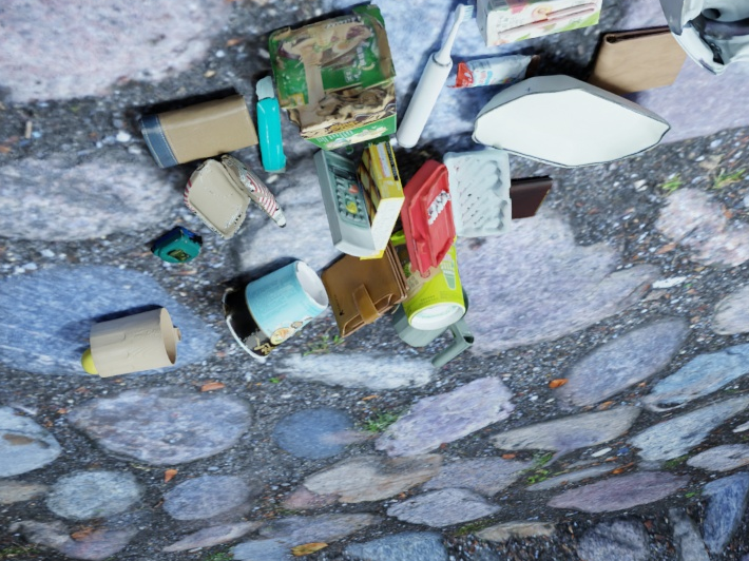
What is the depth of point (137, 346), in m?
1.363
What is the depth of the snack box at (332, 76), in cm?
98.1
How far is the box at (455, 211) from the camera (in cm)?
123.2
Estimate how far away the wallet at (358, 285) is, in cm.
134.8
